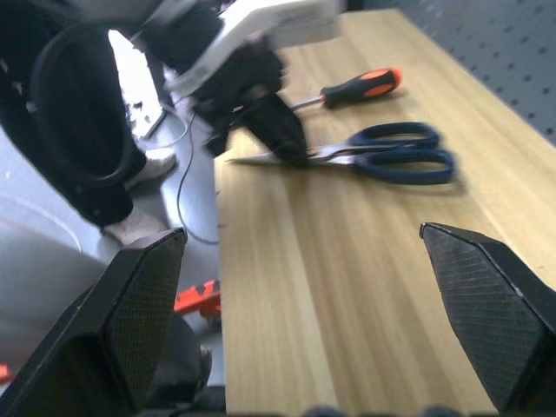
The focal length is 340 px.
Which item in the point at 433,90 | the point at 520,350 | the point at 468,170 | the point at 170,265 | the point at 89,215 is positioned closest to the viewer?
the point at 520,350

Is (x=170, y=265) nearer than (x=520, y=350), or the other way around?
(x=520, y=350)

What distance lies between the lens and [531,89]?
0.29 meters

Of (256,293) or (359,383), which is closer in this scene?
(359,383)

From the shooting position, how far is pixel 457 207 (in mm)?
240

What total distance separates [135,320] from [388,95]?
1.105 feet

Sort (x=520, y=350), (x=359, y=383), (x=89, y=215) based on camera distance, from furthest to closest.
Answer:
(x=89, y=215) > (x=359, y=383) > (x=520, y=350)

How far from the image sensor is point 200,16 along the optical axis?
7.31 inches

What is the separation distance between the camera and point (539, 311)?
0.197 ft

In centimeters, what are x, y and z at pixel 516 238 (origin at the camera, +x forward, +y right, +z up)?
(22.0, 15.8, -1.9)

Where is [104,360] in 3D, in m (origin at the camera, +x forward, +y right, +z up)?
(0.062, -0.031, -0.028)

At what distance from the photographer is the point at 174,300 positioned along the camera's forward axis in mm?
93

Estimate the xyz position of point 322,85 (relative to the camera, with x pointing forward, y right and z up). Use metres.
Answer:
(0.362, 0.052, 0.131)

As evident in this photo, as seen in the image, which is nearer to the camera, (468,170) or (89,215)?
(468,170)

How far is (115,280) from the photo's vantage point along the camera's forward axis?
0.07 m

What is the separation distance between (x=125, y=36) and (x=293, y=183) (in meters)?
0.15

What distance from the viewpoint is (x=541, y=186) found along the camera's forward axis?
0.25m

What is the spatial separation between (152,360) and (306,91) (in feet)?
1.07

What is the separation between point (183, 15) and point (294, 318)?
0.18 meters

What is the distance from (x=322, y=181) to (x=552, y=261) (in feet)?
0.51

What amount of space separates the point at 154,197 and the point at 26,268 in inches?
39.79

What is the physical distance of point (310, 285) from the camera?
0.21 meters

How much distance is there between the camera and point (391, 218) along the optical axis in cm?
23.8
